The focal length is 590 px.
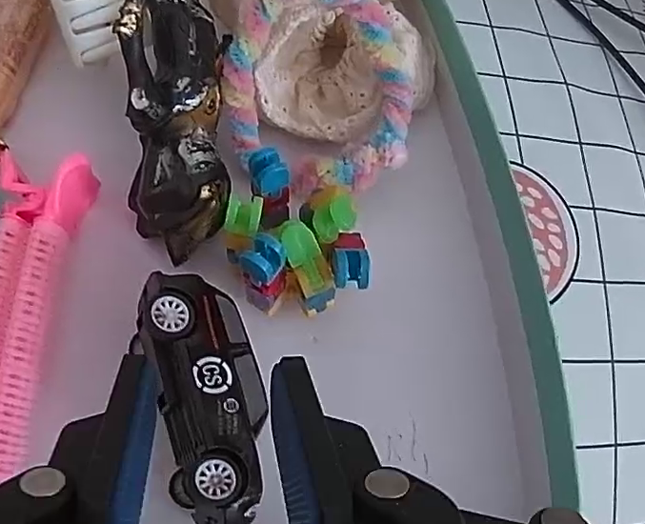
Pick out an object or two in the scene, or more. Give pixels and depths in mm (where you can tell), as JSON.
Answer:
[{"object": "black figurine", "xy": [173, 81], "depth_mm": 170}, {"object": "pastel rope ring", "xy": [331, 81]}, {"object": "black toy car", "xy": [211, 395], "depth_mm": 143}, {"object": "teal-rimmed tray", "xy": [483, 138], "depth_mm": 189}, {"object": "black cable", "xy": [619, 20]}]

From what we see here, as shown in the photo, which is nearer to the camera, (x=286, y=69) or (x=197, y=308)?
(x=197, y=308)

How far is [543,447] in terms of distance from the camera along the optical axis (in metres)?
0.161

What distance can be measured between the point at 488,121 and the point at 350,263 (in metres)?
0.073

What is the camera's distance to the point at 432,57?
0.212m

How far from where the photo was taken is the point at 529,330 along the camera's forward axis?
0.171 metres

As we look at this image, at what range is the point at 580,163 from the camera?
220 millimetres

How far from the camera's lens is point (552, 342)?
0.522ft

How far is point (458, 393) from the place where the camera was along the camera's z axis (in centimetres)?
18.0

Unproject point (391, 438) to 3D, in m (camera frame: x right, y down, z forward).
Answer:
(0.022, 0.054, 0.173)

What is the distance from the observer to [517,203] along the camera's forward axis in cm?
17.3

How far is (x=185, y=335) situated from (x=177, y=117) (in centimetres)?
6.8

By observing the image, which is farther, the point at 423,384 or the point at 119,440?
the point at 423,384

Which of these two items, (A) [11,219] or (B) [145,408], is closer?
(B) [145,408]

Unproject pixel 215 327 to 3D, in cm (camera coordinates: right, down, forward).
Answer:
(-2.8, 1.7, 15.1)

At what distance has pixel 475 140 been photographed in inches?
7.65

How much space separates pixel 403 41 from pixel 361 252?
8.6 cm

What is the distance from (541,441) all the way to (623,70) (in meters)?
0.179
